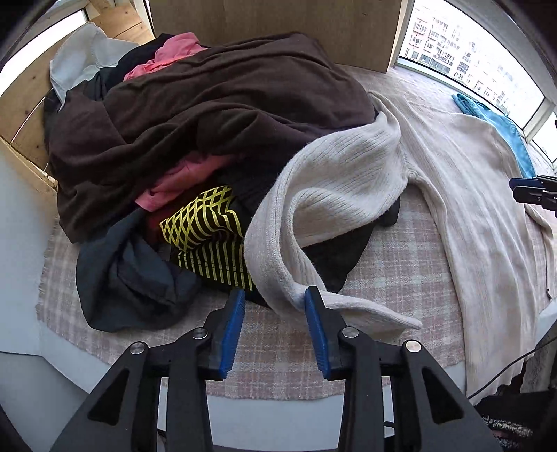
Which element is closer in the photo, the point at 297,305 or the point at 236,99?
the point at 297,305

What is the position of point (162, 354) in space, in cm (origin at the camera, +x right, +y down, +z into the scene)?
(-4.4, 4.6, 6.5)

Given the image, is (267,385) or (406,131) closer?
(267,385)

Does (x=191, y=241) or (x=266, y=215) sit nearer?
(x=266, y=215)

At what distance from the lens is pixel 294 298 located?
0.379ft

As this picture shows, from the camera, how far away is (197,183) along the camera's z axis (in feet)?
0.61

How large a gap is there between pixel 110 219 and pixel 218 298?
148 millimetres

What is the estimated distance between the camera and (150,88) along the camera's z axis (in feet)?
0.54

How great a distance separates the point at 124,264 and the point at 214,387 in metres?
0.14

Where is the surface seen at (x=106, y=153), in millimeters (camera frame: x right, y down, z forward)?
(-170, -82, 153)

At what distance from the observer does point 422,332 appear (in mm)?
169

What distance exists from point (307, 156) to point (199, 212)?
9.0 centimetres

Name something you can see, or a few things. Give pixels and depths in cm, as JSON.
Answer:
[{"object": "pink plaid cloth", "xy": [393, 271], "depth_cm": 19.5}, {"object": "cuff", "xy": [383, 313], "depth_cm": 13.1}, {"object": "dark brown garment", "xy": [209, 115], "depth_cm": 15.2}]

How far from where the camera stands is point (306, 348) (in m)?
0.17

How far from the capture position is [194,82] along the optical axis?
174mm

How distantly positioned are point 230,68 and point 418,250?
28.9 centimetres

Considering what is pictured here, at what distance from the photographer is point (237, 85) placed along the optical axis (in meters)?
0.17

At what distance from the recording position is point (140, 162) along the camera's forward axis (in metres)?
0.17
